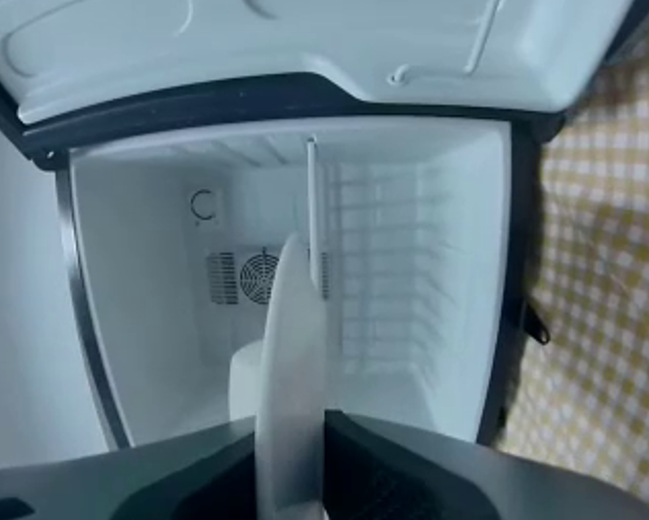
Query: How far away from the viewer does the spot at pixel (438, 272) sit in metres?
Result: Approximately 0.412 m
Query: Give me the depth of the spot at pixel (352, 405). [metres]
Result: Approximately 0.423 m
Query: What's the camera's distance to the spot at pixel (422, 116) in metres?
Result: Approximately 0.235 m
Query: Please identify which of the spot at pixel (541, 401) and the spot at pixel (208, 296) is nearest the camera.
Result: The spot at pixel (541, 401)
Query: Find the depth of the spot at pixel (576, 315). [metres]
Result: Approximately 0.219 m
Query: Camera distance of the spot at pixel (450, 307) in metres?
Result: Approximately 0.367 m
